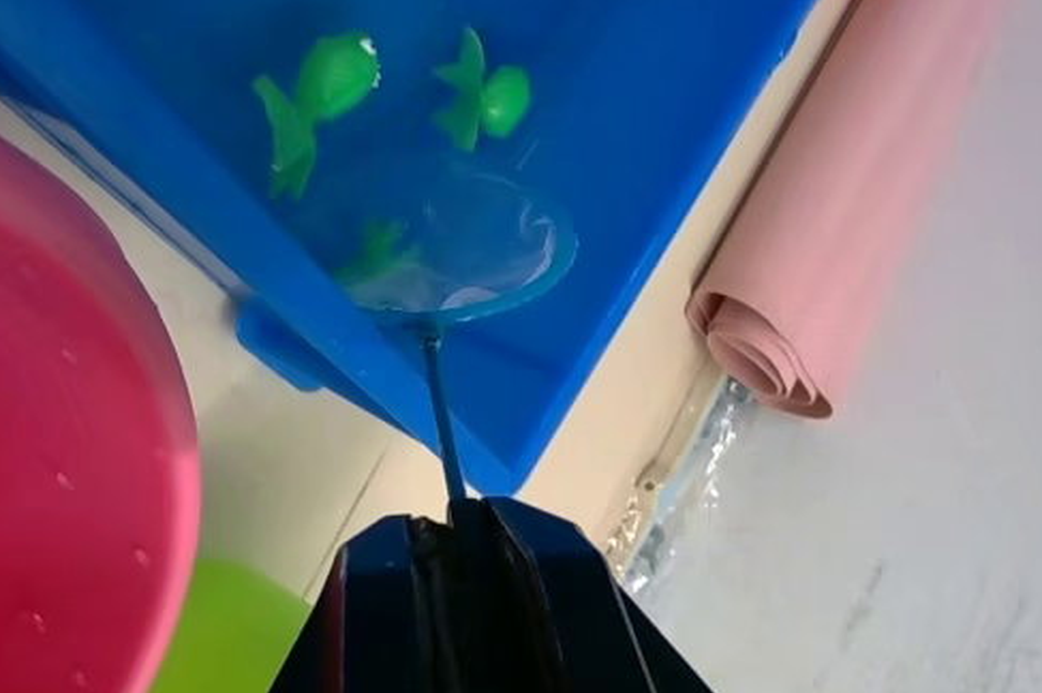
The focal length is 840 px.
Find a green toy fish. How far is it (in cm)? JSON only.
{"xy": [495, 103], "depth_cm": 23.5}
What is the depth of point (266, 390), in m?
0.25
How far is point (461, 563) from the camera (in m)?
0.08
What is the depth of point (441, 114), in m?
0.23
